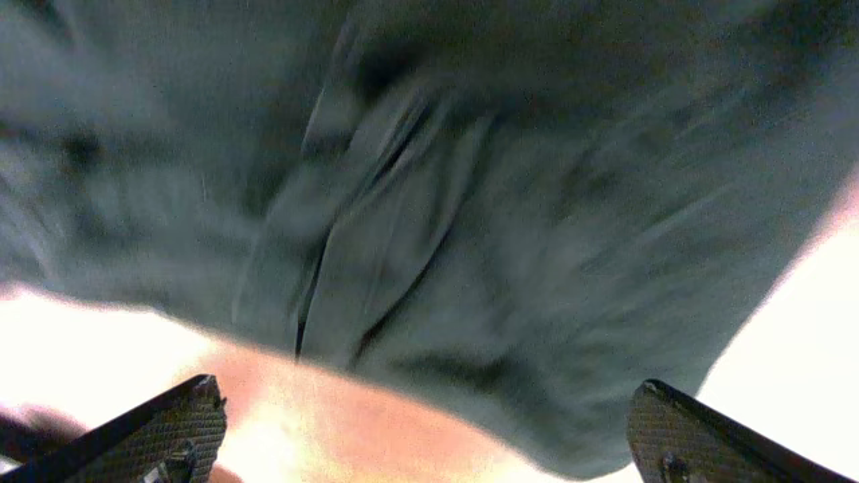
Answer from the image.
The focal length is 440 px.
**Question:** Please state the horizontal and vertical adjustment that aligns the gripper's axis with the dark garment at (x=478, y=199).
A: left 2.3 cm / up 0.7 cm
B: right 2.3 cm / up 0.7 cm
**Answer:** B

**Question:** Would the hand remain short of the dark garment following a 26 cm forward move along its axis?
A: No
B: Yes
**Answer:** A

